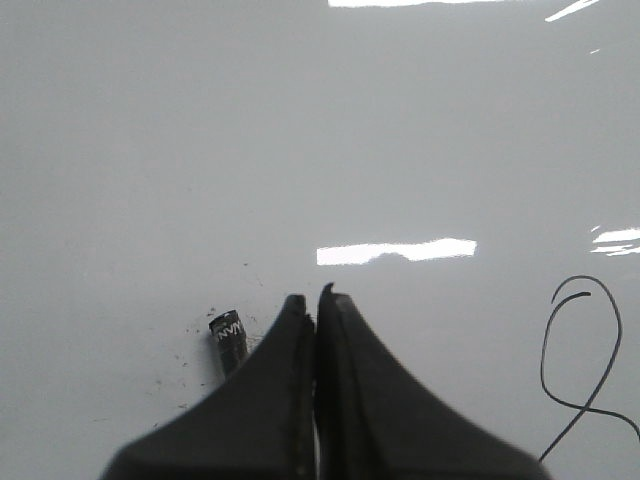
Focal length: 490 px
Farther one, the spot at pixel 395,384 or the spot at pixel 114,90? Comparing the spot at pixel 114,90 and the spot at pixel 395,384, the more distant object is the spot at pixel 114,90.
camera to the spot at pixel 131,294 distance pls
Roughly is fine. From the look of it, the spot at pixel 131,294 is 0.35 m from the camera.
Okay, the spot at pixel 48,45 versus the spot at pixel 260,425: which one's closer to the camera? When the spot at pixel 48,45 and the spot at pixel 260,425 are compared by distance to the camera, the closer is the spot at pixel 260,425.
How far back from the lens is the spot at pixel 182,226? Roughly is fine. Looking through the camera, the spot at pixel 182,226 is about 0.36 m away.
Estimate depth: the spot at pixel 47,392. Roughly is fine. The spot at pixel 47,392 appears at a camera distance of 0.34 m.
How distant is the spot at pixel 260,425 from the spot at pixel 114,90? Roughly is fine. As the crow flies, the spot at pixel 114,90 to the spot at pixel 260,425 is 0.36 m.
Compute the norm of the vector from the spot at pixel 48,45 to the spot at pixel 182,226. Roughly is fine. A string stretched from the spot at pixel 48,45 to the spot at pixel 182,226 would measure 0.17 m.
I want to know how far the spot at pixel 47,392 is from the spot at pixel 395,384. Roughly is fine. Taking depth into account, the spot at pixel 47,392 and the spot at pixel 395,384 are 0.34 m apart.
